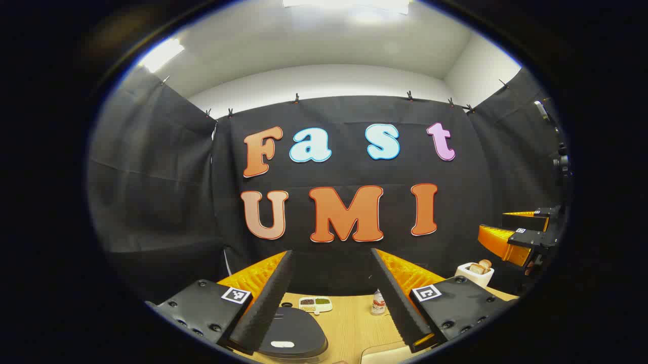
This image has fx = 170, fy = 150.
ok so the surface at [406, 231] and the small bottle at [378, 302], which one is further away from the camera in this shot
surface at [406, 231]

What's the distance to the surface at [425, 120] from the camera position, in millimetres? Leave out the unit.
759

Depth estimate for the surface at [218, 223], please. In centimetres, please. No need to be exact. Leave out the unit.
90

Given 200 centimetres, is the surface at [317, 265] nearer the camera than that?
yep

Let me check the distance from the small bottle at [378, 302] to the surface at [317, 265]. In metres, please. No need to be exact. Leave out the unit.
0.41

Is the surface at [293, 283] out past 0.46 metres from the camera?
yep

